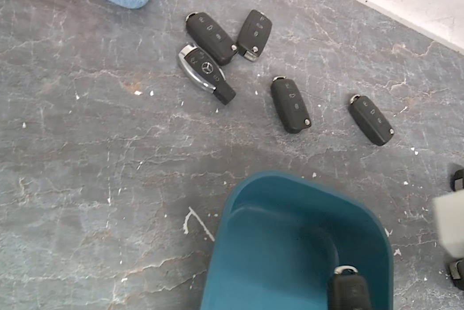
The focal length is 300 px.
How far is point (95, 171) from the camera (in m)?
0.281
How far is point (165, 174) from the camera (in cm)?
29.9
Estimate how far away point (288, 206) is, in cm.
30.9
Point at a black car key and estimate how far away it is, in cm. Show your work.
Position in the image: (206, 32)
Endpoints: (187, 15), (232, 58)
Span in the image = sqrt((232 - 187)**2 + (58 - 15)**2) = 62 px
Physical span ~ 6.9 cm
Distance from the camera = focal length * physical span / span in the image = 300 * 6.9 / 62 = 33.4 cm
